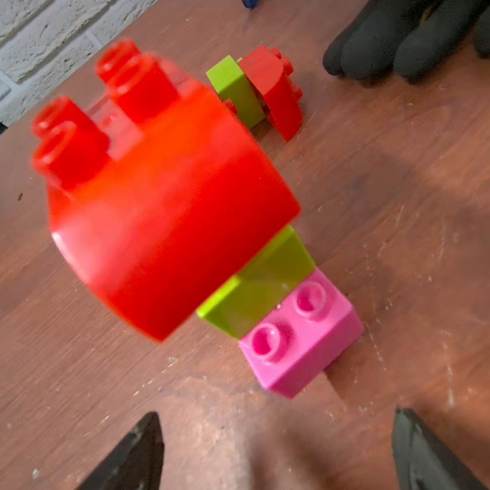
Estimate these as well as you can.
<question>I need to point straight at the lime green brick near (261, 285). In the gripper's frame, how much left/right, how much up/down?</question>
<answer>0.6 cm to the left; 4.4 cm up</answer>
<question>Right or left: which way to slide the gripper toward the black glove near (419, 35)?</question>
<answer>Right</answer>
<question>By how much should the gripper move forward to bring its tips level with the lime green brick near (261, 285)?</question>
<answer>0.6 cm</answer>
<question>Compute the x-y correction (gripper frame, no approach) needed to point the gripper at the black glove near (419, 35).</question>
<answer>6.5 cm to the right; 10.7 cm up</answer>
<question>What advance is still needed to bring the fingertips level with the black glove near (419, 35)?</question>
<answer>11.4 cm</answer>
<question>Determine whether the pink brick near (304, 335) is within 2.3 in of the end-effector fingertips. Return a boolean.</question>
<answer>True</answer>
